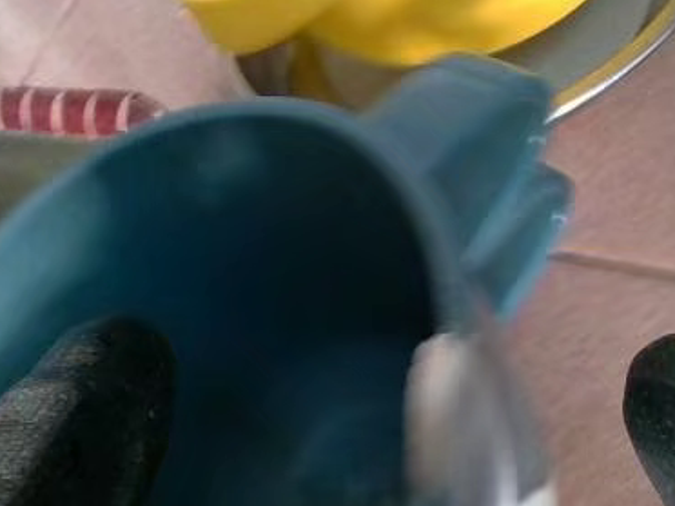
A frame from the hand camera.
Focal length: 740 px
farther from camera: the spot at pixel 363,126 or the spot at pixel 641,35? The spot at pixel 641,35.
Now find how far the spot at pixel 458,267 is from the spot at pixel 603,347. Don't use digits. Ten centimetres.
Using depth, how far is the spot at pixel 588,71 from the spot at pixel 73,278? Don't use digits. Thirteen centimetres.
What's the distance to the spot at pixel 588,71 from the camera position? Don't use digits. Eighteen centimetres.
